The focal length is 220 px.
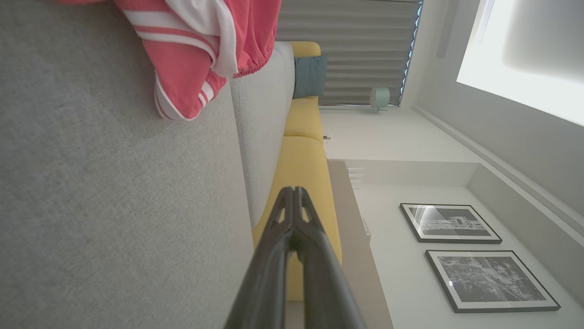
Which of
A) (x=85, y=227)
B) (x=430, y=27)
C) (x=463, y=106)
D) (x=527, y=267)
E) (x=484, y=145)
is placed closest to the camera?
(x=85, y=227)

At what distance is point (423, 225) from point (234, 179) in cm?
177.5

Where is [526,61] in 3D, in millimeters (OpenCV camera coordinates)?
(2089, -1005, 1854)

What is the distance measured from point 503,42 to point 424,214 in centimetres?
195.6

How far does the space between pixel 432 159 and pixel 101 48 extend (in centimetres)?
247.4

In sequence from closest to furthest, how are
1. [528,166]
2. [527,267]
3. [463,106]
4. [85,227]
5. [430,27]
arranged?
1. [85,227]
2. [527,267]
3. [528,166]
4. [463,106]
5. [430,27]

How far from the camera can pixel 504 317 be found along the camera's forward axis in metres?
1.12

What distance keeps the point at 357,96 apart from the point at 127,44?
3.93 m

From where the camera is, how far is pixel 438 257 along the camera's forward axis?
1444 mm

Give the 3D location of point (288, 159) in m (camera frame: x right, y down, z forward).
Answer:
(-0.020, -0.092, 1.412)

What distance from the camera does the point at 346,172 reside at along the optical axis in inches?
74.81

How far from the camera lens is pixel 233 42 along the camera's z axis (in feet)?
0.48

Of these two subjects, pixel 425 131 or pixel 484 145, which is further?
pixel 425 131

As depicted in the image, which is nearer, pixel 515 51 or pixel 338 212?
pixel 338 212

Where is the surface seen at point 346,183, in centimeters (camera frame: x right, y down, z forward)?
(43.3, 7.5, 175.3)

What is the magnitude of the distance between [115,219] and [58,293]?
0.05m

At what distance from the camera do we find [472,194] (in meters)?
2.07

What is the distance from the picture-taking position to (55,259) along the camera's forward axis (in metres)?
0.11

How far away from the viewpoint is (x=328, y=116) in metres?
3.24

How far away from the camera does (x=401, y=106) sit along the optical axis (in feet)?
12.25

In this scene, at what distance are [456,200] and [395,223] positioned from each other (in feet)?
2.42

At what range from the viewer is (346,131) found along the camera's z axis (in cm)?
271.0

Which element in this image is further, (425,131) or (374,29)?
(374,29)
